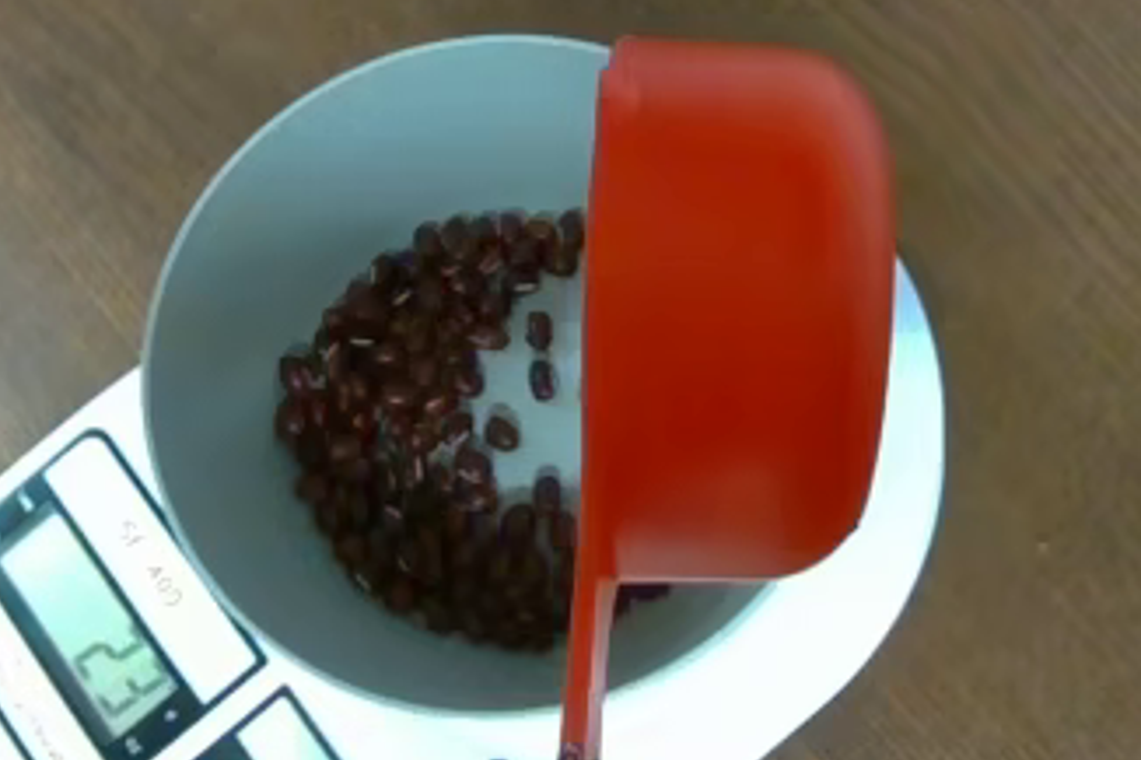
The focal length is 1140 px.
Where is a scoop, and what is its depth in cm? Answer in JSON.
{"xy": [736, 208], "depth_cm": 9.9}
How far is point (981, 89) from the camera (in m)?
0.301
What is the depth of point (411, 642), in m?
0.210
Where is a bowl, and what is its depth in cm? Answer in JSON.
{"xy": [442, 134], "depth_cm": 22.2}
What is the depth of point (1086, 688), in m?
0.262
